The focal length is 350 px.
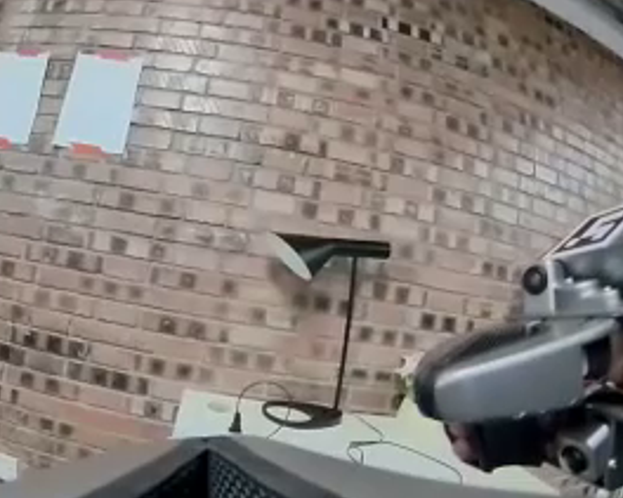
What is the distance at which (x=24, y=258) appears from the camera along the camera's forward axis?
74.4 cm

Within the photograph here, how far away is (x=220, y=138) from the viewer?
918 mm

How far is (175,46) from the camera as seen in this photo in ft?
2.953

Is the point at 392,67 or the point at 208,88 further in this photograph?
the point at 392,67

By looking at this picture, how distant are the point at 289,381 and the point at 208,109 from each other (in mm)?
771

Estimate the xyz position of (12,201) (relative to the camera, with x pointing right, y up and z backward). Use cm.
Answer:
(-79.9, 14.2, -74.2)

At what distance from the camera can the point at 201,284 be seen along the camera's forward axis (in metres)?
0.880

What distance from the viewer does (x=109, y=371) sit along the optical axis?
2.604ft

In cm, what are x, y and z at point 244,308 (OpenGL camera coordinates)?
(-16.9, -15.4, -90.7)

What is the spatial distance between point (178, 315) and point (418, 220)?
2.365 ft

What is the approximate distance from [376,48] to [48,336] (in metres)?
1.287

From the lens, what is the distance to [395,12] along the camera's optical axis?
110.8 cm

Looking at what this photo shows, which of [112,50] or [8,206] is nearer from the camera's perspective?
[8,206]

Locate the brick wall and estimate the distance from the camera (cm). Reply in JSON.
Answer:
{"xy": [128, 260], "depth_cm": 82.9}

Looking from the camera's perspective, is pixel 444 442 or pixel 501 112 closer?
pixel 444 442

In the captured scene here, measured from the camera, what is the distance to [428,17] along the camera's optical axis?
114.4cm

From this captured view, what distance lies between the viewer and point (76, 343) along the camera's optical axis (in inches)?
30.42

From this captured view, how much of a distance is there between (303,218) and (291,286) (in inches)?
7.27
